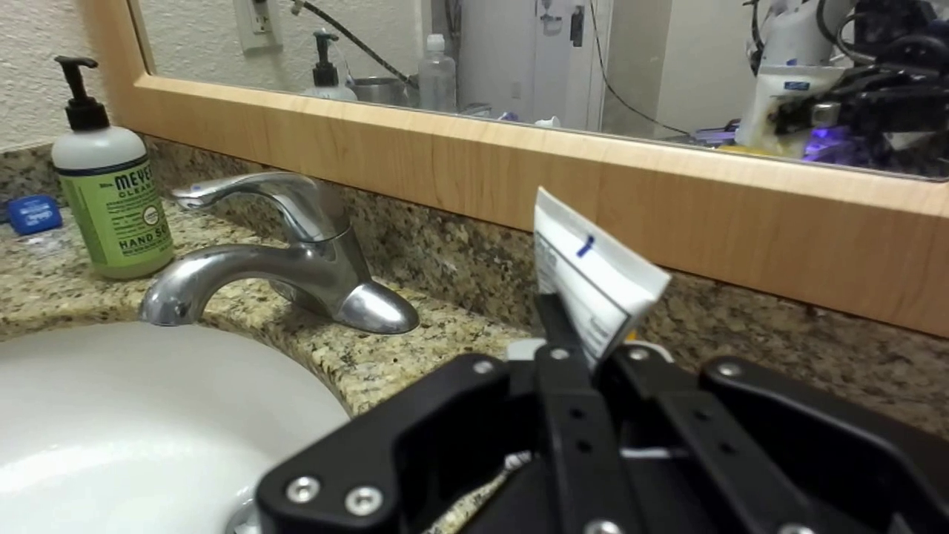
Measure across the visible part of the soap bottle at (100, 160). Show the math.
Real size ≈ 18.0 cm
Opposite edges: (65, 57), (141, 276)
Size in the image = √((141 − 65)² + (276 − 57)²) = 232 px
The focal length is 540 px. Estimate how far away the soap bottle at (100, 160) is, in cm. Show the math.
Distance = focal length × real size ÷ size in the image = 540 × 18.0 ÷ 232 = 41.9 cm
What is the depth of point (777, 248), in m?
0.28
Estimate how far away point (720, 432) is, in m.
0.09
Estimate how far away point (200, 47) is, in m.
0.74
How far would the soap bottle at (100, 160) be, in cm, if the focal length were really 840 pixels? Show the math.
Distance = focal length × real size ÷ size in the image = 840 × 18.0 ÷ 232 = 65.2 cm
